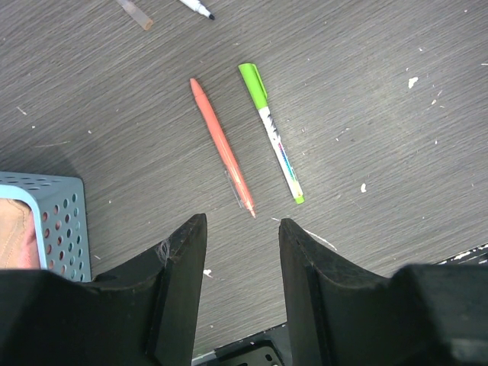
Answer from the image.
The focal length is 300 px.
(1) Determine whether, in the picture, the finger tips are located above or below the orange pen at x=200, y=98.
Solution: below
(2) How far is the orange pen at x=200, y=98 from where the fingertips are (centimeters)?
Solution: 15.7
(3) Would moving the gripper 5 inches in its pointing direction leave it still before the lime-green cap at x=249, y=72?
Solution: yes
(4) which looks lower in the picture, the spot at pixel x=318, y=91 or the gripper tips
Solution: the gripper tips
